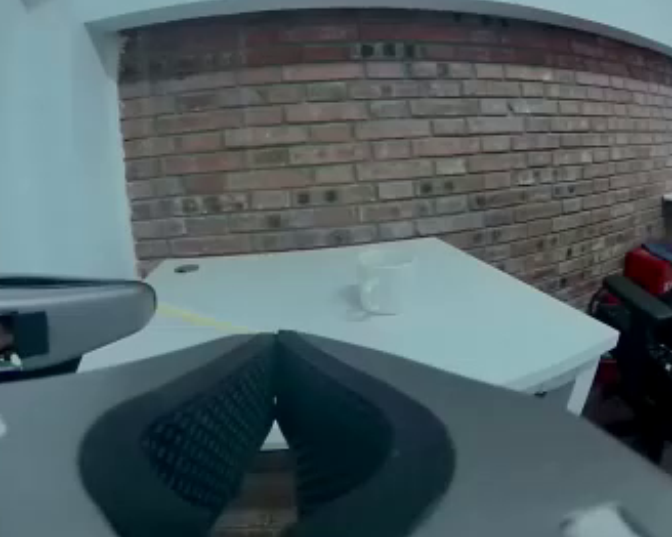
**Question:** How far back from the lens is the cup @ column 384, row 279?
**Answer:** approximately 50.5 centimetres

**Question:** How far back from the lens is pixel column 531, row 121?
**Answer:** approximately 90.6 centimetres

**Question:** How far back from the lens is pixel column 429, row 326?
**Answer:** approximately 49.8 centimetres

